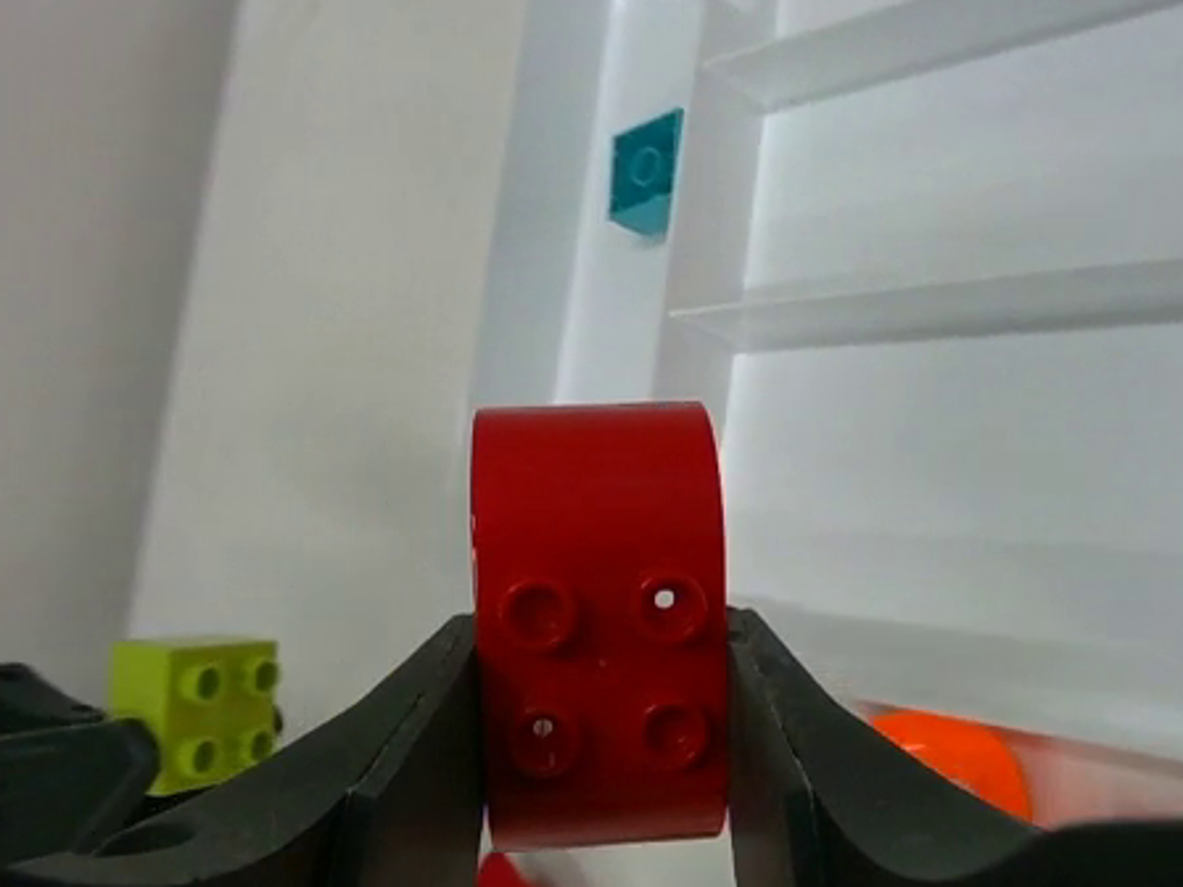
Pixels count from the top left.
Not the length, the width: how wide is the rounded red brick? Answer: 3.0 centimetres
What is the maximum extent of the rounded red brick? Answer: 5.5 centimetres
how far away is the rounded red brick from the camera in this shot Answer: 12.6 centimetres
